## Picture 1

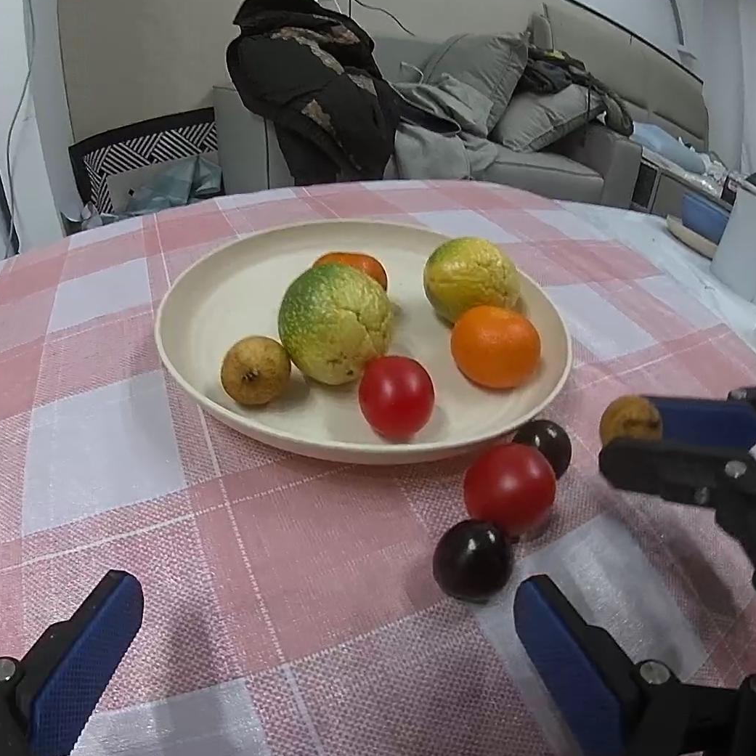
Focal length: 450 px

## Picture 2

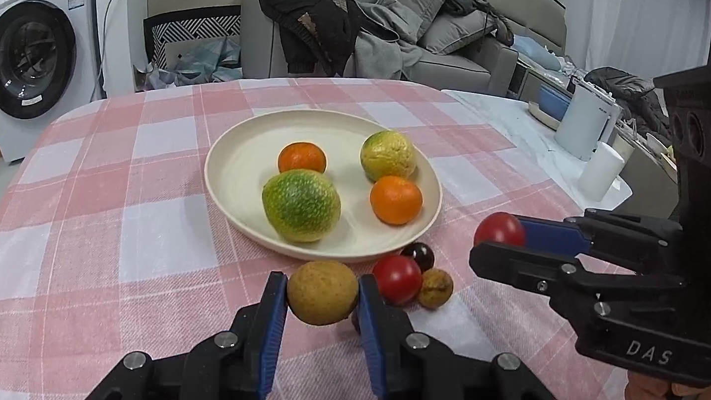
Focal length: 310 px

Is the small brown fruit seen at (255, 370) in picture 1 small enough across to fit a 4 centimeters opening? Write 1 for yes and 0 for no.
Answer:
1
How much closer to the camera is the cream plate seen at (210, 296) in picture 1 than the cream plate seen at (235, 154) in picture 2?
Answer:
3.9 centimeters
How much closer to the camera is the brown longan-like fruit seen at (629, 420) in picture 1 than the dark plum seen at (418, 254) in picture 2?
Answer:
6.8 centimeters
